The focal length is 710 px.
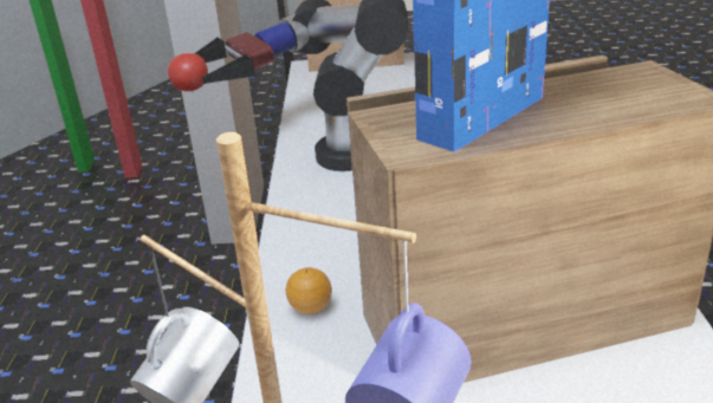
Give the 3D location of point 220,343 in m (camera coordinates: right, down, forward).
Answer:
(-0.147, 0.153, 0.768)

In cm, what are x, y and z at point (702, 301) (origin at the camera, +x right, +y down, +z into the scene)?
(110.5, 32.0, 229.9)

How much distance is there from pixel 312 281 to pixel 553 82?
438 millimetres

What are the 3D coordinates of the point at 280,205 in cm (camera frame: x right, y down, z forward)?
(-14.5, 0.7, 135.4)

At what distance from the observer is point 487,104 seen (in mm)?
798

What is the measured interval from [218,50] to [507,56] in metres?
0.846

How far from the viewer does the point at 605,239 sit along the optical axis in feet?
2.876

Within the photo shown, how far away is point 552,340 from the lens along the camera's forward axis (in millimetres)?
939

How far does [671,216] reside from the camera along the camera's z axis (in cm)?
88.8

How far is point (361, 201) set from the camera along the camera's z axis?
0.916m

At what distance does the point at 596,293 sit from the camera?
0.918 meters

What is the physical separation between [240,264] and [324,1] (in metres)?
1.080

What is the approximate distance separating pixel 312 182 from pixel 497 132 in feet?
2.165

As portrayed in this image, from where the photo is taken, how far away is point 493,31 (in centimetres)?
76.0

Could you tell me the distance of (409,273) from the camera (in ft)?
2.692

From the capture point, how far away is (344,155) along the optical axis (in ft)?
4.723

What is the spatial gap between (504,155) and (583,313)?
28.2 cm

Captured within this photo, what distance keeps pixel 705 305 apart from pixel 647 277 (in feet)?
5.106
